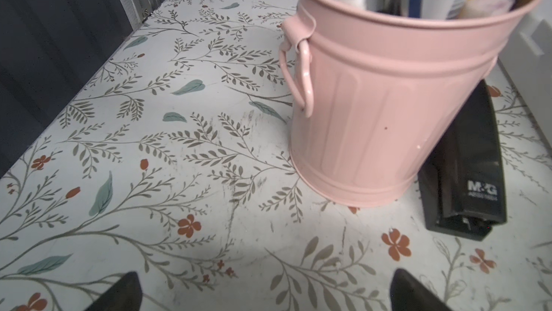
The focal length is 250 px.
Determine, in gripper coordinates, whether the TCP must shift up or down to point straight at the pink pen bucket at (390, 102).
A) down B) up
B)
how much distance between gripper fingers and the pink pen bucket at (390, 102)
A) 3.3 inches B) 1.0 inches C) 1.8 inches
A)
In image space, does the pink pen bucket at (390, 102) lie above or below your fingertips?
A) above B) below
A)
